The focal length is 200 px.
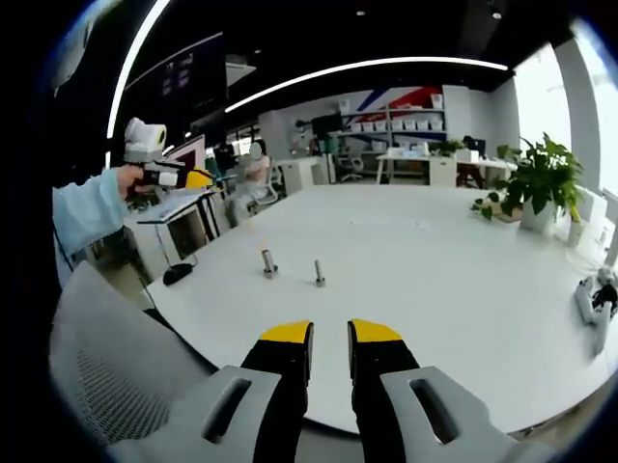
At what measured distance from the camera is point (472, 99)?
3435 mm

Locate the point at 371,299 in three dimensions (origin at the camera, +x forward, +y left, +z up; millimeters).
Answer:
(364, -91, -131)

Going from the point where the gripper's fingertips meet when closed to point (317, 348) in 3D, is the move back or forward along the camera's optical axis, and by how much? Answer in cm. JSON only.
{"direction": "forward", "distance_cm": 15.2}

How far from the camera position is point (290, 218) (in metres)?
0.823

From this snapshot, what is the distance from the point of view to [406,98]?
4424 millimetres

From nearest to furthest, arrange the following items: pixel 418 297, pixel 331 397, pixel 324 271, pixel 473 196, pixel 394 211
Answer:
pixel 331 397 → pixel 418 297 → pixel 324 271 → pixel 394 211 → pixel 473 196

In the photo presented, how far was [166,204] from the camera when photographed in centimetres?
74.1

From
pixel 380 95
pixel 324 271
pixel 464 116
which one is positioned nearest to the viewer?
pixel 324 271

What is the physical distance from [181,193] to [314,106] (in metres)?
5.969

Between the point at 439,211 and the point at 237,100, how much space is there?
19.207 ft

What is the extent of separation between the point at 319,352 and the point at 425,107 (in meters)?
5.950

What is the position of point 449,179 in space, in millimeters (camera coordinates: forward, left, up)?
(2500, -1833, 731)

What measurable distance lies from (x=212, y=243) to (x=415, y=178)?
15.476ft

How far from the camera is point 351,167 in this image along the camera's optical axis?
512.7 centimetres

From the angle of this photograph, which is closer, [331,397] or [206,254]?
[331,397]

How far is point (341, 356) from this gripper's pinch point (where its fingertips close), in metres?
0.188

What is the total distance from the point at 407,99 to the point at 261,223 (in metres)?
5.659

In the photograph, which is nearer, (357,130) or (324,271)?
(324,271)

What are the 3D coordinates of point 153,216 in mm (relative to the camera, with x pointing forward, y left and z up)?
(613, 683, 55)

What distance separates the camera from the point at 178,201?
2.386ft

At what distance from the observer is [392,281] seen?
40.1 centimetres

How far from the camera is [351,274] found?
44.5cm

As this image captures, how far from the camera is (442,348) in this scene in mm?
232

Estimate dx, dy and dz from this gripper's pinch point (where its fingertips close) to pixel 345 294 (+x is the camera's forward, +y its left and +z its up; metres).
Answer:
(0.261, -0.033, -0.072)

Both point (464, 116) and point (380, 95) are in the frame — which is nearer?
point (464, 116)

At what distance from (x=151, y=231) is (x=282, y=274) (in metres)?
1.941

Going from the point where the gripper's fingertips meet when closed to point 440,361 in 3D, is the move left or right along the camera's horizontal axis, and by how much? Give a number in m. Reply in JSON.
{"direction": "right", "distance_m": 0.159}
